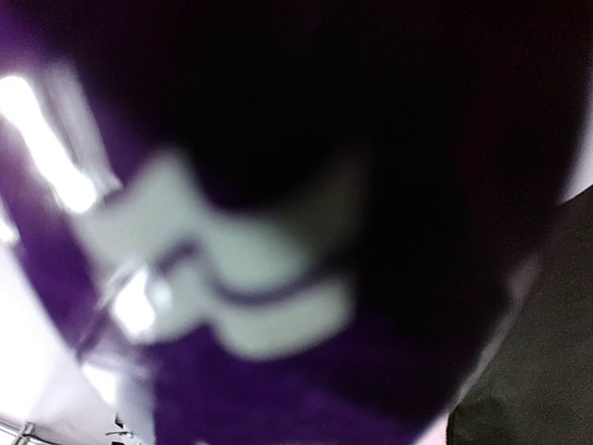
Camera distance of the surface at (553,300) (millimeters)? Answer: I'd estimate 197 mm.
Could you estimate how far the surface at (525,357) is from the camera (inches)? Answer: 8.2 in from the camera.
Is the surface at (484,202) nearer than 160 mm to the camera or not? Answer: Yes.
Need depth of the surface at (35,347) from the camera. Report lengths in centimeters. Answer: It's 55.4 cm away.
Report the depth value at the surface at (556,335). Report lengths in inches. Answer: Estimated at 7.3 in.
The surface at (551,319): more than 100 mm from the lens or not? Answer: Yes.
